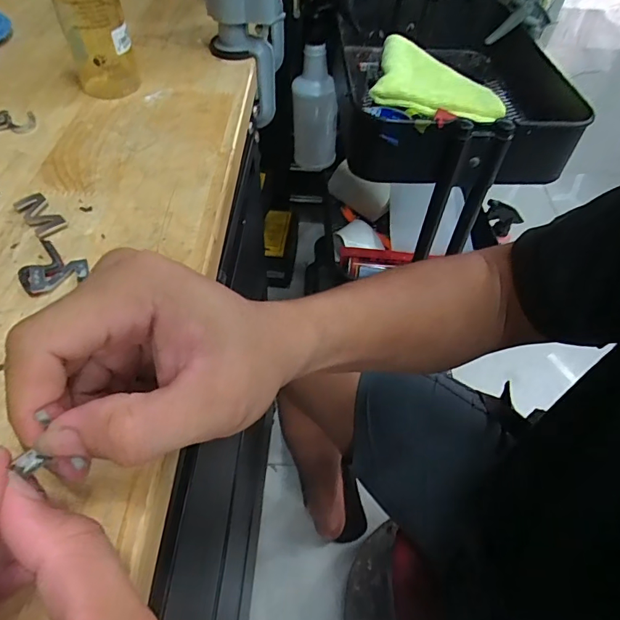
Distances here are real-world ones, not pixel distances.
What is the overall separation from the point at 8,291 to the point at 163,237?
94mm

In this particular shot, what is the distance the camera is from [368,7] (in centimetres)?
75.9

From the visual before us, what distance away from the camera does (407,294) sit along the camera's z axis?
1.018 feet

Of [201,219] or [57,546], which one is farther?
[201,219]

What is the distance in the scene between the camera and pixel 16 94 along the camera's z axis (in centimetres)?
39.6

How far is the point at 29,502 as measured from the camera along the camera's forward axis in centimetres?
14.1

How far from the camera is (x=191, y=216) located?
31.2 centimetres

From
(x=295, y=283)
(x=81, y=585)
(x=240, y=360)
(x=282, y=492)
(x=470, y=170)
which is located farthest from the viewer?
(x=295, y=283)

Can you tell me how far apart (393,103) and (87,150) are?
18.03 inches

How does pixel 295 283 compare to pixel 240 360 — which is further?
pixel 295 283

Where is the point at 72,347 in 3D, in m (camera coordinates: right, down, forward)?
(-0.081, 0.013, 0.155)

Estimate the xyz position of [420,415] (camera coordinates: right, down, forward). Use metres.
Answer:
(0.138, 0.131, 0.565)

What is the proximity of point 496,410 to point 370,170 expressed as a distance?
34.0 centimetres

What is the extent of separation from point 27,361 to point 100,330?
0.95 inches

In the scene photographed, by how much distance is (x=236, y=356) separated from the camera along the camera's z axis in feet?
0.587

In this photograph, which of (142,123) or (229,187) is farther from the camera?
(142,123)

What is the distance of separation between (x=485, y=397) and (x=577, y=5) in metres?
2.486

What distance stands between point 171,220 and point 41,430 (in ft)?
0.602

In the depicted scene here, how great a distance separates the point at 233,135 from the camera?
0.368m

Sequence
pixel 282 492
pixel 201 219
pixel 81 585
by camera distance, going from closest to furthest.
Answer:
pixel 81 585 < pixel 201 219 < pixel 282 492

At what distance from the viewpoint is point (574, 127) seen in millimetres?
529

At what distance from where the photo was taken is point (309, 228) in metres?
1.566

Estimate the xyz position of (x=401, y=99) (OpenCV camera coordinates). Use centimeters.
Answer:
(13.3, -30.5, 65.5)
